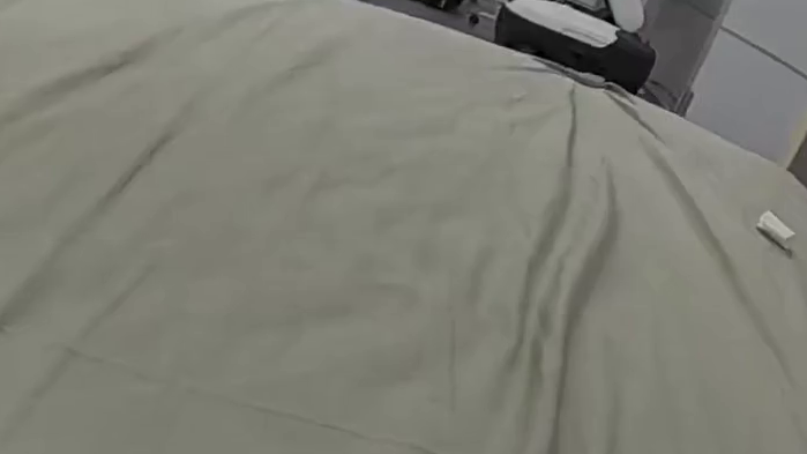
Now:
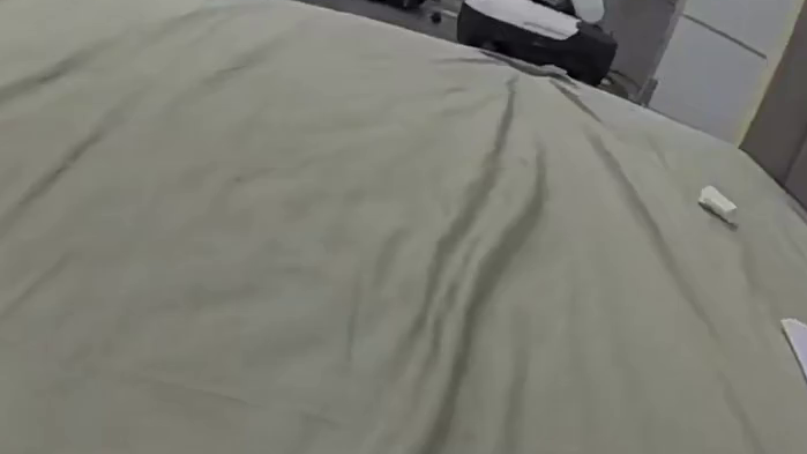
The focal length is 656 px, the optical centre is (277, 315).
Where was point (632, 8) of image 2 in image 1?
[670, 19]
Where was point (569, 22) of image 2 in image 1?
[608, 30]
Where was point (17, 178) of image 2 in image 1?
[92, 174]
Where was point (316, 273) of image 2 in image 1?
[412, 291]
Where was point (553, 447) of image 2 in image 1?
out of view
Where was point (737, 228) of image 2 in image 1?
[794, 255]
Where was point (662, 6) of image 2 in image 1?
[701, 18]
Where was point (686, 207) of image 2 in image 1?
[746, 232]
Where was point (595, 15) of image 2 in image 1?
[634, 24]
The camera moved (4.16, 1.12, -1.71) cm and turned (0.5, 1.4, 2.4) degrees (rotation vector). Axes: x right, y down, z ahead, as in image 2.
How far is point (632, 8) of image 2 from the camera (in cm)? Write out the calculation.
Same point in image 1: (670, 19)
Lens distortion: too large to triangulate
Depth ≈ 289.3 cm
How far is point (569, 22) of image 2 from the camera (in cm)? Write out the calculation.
Same point in image 1: (608, 30)
Lens distortion: too large to triangulate
Depth ≈ 246.4 cm
